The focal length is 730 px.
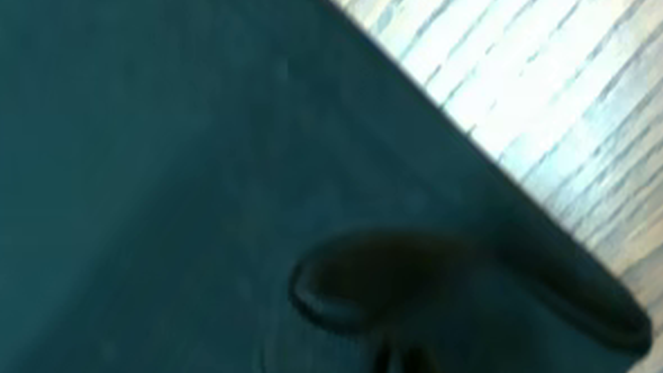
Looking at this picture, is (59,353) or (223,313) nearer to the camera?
(223,313)

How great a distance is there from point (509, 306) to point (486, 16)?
83mm

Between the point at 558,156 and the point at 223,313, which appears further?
the point at 223,313

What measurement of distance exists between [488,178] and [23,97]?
0.167m

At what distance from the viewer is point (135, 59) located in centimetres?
24.8

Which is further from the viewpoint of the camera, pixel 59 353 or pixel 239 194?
pixel 59 353

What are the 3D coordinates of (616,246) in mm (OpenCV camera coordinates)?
(79, 16, 197)

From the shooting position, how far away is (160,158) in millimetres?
246

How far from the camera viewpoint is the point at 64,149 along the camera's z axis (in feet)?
0.851

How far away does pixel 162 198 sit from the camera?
24.6 centimetres

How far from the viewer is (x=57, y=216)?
0.858 ft

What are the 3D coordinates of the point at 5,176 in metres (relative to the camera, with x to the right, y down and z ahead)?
(-0.118, -0.003, 0.269)

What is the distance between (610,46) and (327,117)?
84 mm

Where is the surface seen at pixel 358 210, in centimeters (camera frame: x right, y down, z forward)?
(0.8, 0.7, 22.3)

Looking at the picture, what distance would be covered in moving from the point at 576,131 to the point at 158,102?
0.437ft

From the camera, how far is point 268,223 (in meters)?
0.234

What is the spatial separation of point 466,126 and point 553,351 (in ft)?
0.227

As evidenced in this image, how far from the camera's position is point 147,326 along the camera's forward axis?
0.251 meters

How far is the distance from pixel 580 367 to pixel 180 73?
15.4 centimetres

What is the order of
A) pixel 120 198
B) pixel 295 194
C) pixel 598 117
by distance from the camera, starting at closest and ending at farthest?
pixel 598 117 → pixel 295 194 → pixel 120 198

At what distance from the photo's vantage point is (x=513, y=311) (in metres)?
0.208

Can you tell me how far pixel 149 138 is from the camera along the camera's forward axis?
0.247 metres

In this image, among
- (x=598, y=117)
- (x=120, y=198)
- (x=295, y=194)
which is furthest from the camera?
(x=120, y=198)
